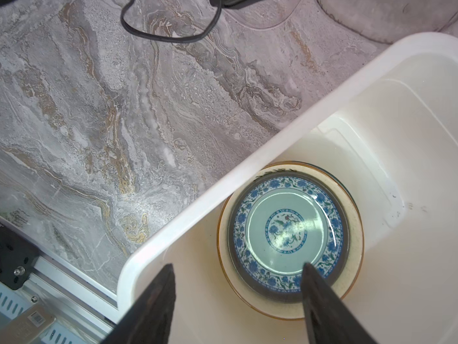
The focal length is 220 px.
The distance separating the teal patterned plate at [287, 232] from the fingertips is 8.2 in.
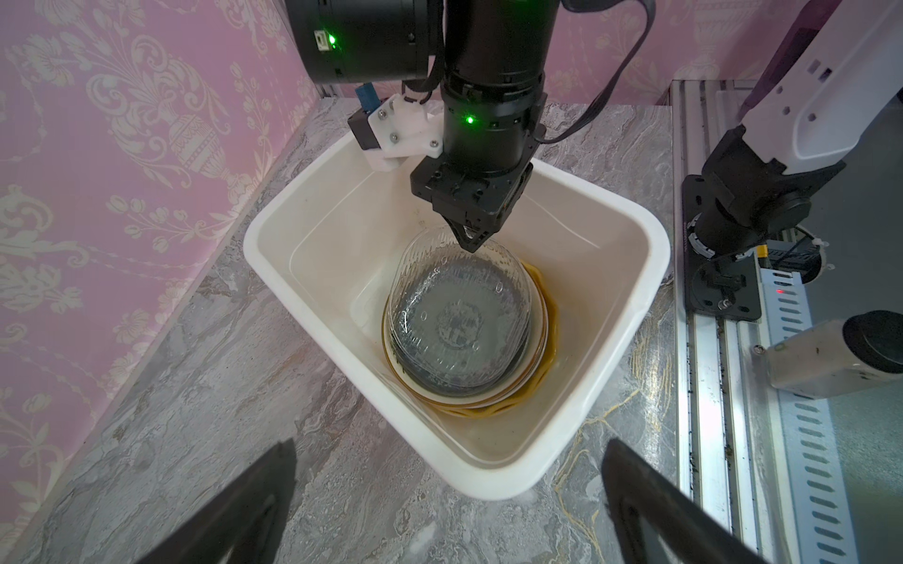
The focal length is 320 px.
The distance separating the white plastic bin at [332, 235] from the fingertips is 13.3 in.
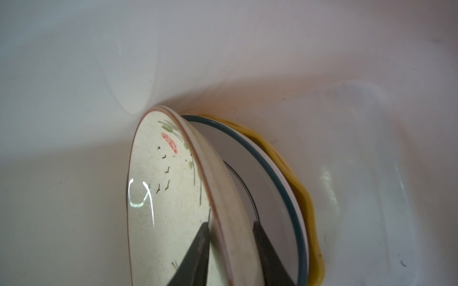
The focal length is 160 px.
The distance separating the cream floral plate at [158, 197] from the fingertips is 3.4 in.
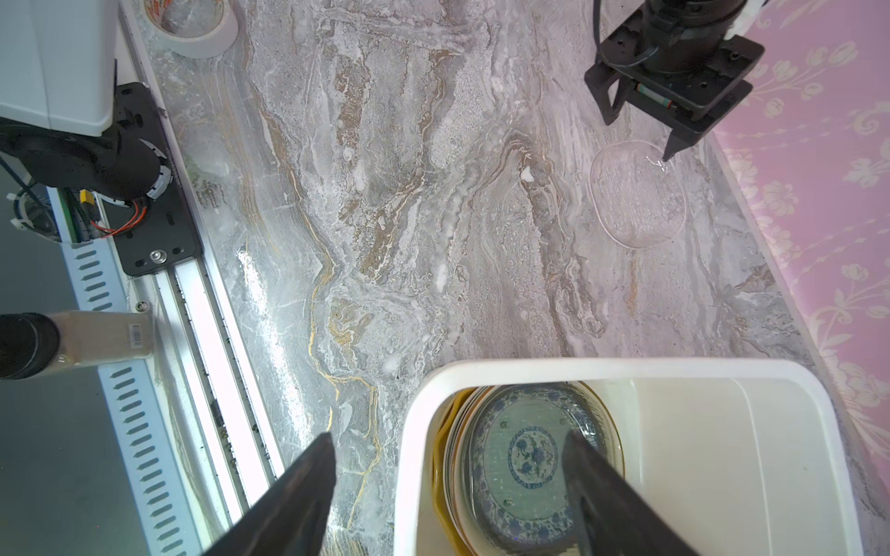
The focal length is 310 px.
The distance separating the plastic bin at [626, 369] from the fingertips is 6.7 in.
